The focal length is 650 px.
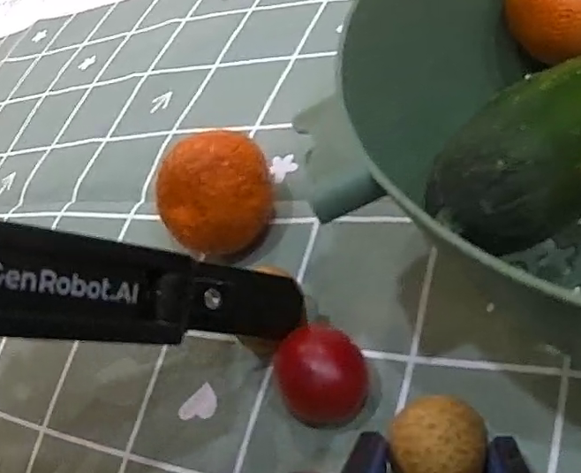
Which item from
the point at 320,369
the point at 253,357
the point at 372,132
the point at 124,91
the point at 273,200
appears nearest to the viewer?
the point at 372,132

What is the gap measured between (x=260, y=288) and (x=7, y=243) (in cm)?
7.9

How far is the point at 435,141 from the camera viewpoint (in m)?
0.19

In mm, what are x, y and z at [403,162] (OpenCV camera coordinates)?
(28, -19, 166)

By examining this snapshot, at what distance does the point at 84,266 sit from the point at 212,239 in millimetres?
126

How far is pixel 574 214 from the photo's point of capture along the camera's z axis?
0.434 ft

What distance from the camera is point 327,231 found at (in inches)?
9.51

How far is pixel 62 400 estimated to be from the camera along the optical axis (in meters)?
0.25

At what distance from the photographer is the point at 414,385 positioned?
0.19 m

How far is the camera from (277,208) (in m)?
0.26

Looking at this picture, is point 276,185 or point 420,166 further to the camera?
point 276,185

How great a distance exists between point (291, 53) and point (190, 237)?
0.415 feet

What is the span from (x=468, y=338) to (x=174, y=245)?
129 millimetres

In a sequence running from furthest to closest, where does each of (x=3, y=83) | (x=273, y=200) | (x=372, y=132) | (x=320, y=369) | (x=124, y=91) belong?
(x=3, y=83)
(x=124, y=91)
(x=273, y=200)
(x=320, y=369)
(x=372, y=132)

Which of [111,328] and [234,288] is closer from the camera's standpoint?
[111,328]

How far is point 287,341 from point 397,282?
0.04 meters

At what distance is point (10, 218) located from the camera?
33.8 centimetres

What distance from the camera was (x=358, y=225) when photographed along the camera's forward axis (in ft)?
0.78

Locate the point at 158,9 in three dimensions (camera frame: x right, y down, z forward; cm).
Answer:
(-9.3, -15.0, 41.9)

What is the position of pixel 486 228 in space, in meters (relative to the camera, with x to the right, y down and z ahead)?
(0.038, -0.002, 0.125)

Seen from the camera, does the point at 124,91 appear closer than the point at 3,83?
Yes

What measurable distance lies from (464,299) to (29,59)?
0.40 metres

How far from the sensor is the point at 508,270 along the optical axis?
0.11 m
